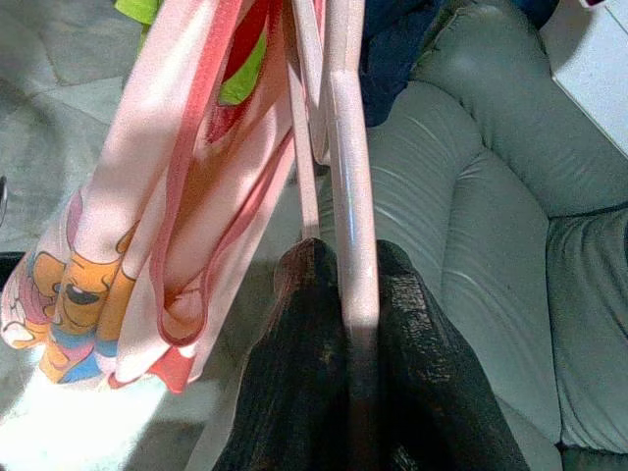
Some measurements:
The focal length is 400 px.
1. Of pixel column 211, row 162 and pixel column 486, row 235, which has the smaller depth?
Pixel column 211, row 162
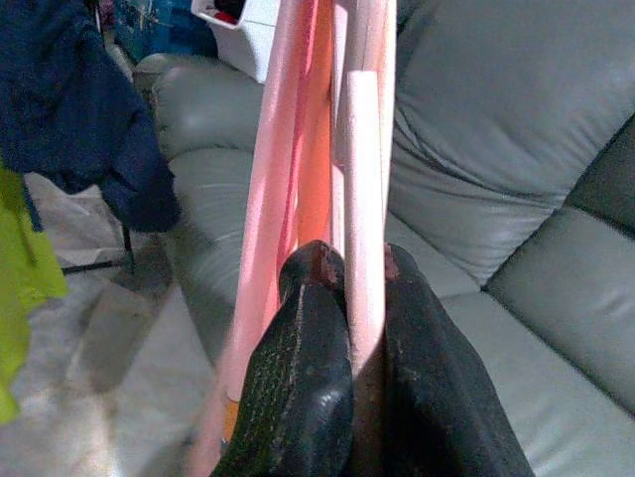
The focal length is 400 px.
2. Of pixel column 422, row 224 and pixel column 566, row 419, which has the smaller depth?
Pixel column 566, row 419
